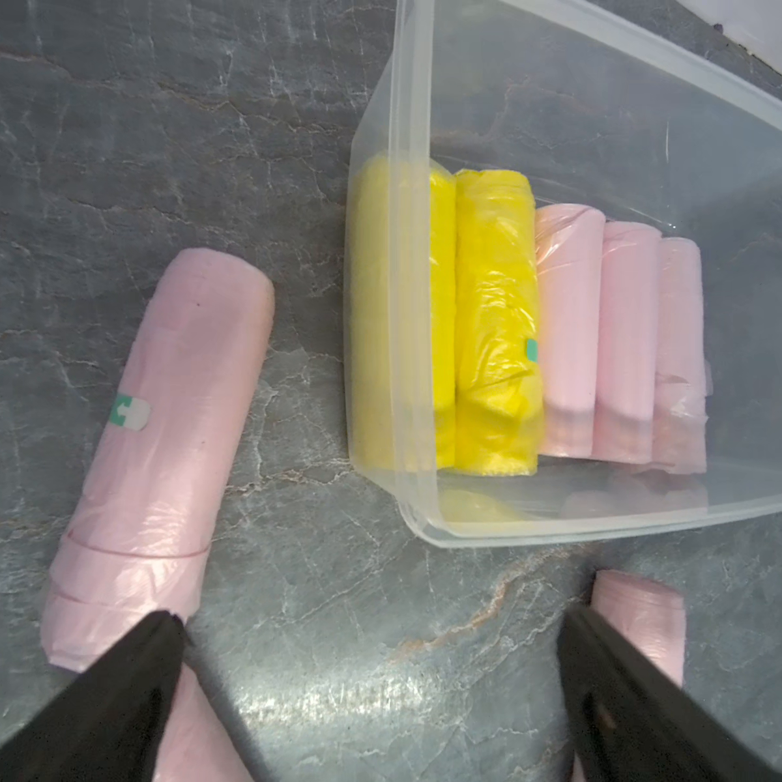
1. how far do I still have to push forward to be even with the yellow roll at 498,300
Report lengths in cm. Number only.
14.1
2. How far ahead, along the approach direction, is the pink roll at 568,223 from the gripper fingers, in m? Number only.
0.182
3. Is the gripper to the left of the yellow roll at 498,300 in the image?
yes
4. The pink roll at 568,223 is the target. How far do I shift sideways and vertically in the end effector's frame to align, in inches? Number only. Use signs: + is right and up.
[+4.3, +2.1]
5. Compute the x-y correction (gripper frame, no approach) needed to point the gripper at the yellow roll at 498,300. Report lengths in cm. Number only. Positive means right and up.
[+6.5, +2.8]
